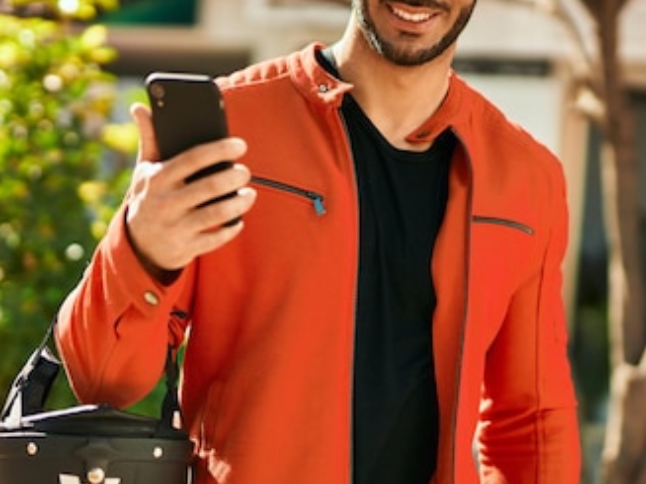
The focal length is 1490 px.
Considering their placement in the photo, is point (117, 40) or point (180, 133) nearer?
point (180, 133)

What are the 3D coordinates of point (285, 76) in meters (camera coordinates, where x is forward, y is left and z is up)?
(2.38, 0.06, 0.27)

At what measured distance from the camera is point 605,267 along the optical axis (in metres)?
10.4

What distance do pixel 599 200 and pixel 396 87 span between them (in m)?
8.11

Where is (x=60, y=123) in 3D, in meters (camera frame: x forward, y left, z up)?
(5.19, 0.91, 0.41)

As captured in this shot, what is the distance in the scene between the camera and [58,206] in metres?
4.98

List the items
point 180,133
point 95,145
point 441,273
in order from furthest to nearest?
point 95,145 → point 441,273 → point 180,133

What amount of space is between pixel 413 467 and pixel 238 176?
2.15 ft

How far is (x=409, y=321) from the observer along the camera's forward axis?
2334mm

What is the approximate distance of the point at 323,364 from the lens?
7.27 ft

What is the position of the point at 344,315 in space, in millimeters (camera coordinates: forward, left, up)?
(2229, -33, -109)

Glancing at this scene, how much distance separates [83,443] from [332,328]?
1.30 ft

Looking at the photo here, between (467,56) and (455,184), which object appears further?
(467,56)

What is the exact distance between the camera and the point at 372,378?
229cm

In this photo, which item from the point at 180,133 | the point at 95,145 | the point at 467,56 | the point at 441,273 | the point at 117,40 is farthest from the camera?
the point at 117,40

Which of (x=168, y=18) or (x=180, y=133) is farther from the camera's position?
(x=168, y=18)

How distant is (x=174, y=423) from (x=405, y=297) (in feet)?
1.33

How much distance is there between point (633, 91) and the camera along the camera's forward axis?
32.9 feet

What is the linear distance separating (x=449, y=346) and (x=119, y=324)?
21.5 inches

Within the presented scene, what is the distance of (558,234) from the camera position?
255cm

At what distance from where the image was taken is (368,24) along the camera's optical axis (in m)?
2.36

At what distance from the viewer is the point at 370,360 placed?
90.3 inches

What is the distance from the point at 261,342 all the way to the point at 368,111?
0.44m
